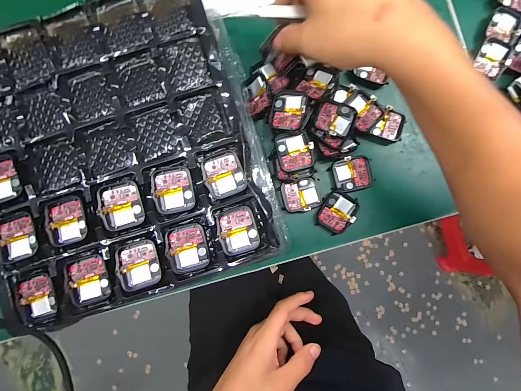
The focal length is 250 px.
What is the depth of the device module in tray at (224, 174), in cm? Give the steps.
Edges: (216, 155), (231, 196)
Actual size: about 4.1 cm
Size in pixels = sqrt((231 - 216)^2 + (196 - 155)^2) = 44 px
Distance = focal length * actual size / size in pixels = 250 * 4.1 / 44 = 23.3 cm
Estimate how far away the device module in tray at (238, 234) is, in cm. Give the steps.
Edges: (230, 208), (243, 253)
Actual size: about 4.4 cm
Size in pixels = sqrt((243 - 230)^2 + (253 - 208)^2) = 47 px
Distance = focal length * actual size / size in pixels = 250 * 4.4 / 47 = 23.4 cm
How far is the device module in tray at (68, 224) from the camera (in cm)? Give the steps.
Edges: (65, 197), (65, 245)
Actual size: about 4.4 cm
Size in pixels = 245 - 197 = 48 px
Distance = focal length * actual size / size in pixels = 250 * 4.4 / 48 = 22.9 cm
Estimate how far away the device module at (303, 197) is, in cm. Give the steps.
Edges: (282, 199), (318, 193)
Actual size: about 4.1 cm
Size in pixels = sqrt((318 - 282)^2 + (199 - 193)^2) = 36 px
Distance = focal length * actual size / size in pixels = 250 * 4.1 / 36 = 28.5 cm
